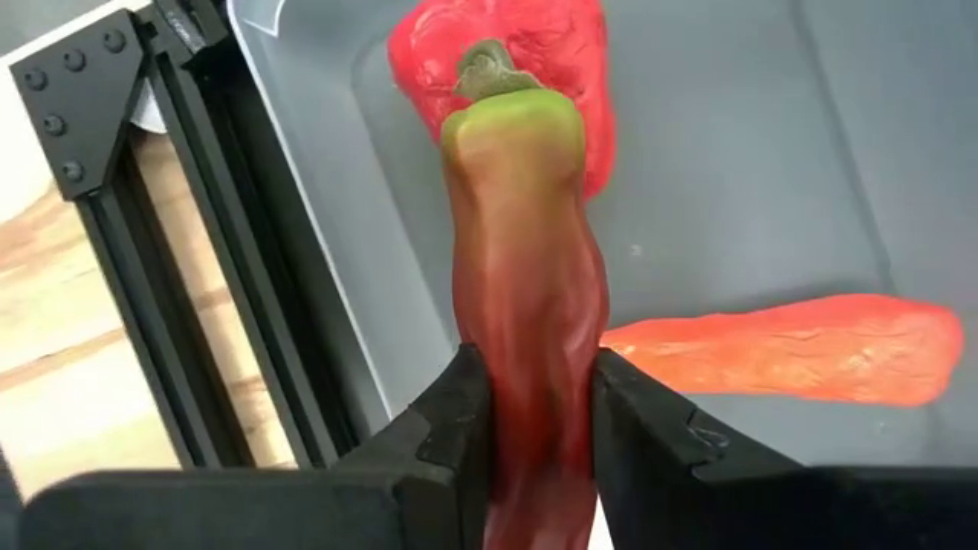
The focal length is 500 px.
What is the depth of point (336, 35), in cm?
19.7
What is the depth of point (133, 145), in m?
0.231
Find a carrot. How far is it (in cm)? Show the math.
Location: (858, 349)
Edges: (779, 393), (785, 306)
Size in pixels = √((785 - 779)² + (393 - 306)²) = 87 px
Physical size ≈ 3.1 cm
Depth = focal length · physical size / size in pixels = 500 · 3.1 / 87 = 17.8 cm
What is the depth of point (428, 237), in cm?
21.5
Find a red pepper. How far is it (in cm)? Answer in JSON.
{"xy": [547, 31], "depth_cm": 13.5}
